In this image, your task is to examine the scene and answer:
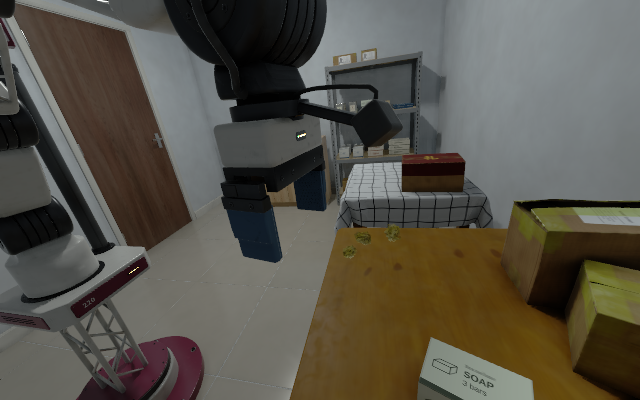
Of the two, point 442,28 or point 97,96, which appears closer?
point 97,96

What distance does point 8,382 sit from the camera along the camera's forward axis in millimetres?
1242

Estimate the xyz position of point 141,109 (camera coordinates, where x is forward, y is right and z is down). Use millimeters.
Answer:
(2328, -1768, -896)

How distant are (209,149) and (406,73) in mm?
2654

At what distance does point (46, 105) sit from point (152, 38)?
1314mm

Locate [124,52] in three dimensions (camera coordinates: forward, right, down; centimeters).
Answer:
(218.2, -181.4, -136.9)

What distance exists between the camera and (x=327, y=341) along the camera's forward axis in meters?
0.445

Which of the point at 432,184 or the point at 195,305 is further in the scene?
the point at 195,305

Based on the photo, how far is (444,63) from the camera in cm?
234.5

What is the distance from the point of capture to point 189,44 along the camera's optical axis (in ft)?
0.546

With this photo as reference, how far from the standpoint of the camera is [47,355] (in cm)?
136.8

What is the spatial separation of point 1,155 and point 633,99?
165.3cm

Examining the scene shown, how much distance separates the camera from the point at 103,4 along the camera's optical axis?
0.199 m

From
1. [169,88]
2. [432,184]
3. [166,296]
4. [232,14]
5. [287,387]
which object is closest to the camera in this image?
[232,14]

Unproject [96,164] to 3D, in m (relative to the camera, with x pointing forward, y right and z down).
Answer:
(1.943, -1.847, -0.293)

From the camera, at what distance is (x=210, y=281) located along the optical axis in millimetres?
1819

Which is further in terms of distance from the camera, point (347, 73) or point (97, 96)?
point (347, 73)

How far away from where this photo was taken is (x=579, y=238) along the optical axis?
0.397 m

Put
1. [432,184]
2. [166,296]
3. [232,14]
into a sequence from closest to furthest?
1. [232,14]
2. [432,184]
3. [166,296]

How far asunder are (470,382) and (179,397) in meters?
1.264

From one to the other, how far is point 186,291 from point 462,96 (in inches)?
102.98

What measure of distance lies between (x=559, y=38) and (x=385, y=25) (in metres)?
1.940

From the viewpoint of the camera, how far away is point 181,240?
2.500 metres
